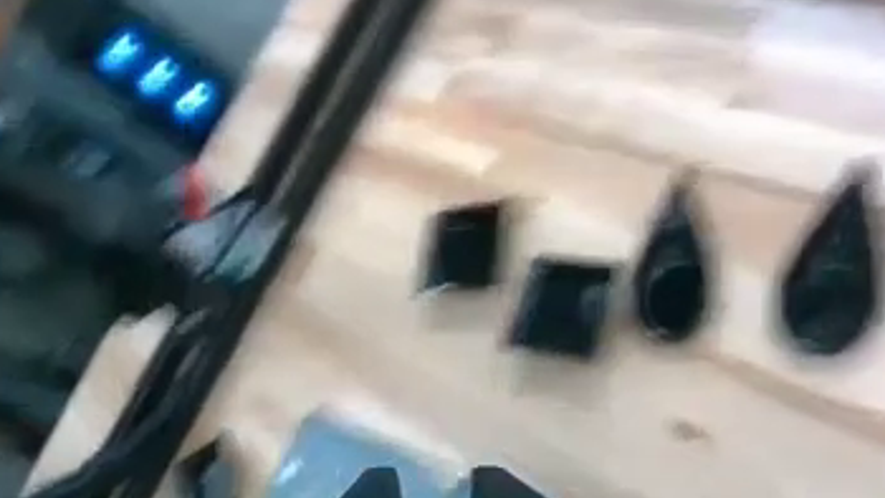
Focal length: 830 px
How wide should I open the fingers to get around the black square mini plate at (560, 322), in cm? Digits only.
5.2

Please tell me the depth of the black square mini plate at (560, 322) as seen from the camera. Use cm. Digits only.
49.4

